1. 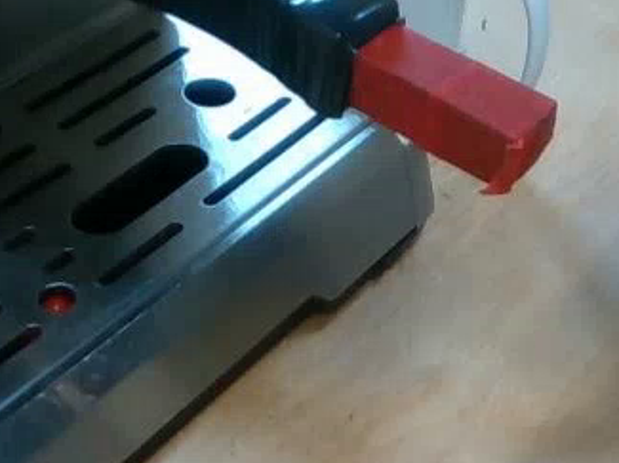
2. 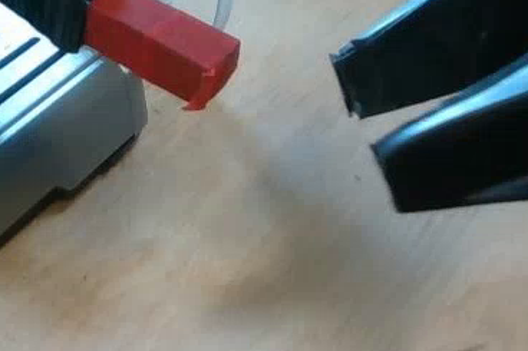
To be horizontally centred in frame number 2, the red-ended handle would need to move right.
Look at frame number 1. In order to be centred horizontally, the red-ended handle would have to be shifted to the left.
